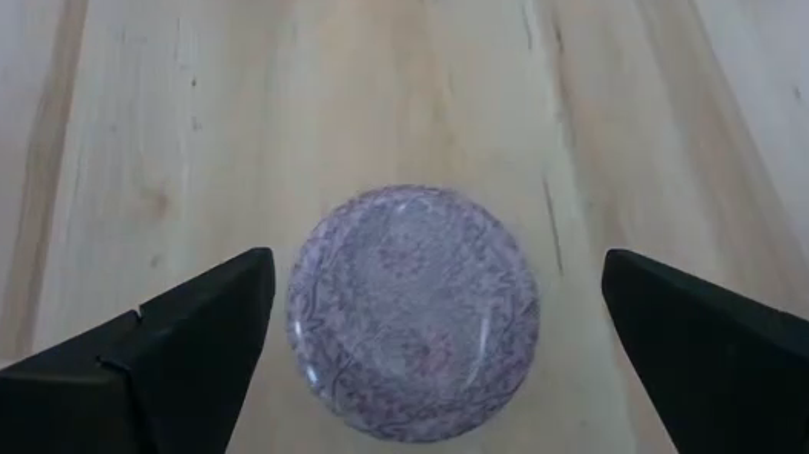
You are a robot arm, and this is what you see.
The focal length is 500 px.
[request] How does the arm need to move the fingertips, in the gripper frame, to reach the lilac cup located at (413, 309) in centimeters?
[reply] 0.6 centimetres left, 1.2 centimetres down, 0.3 centimetres forward.
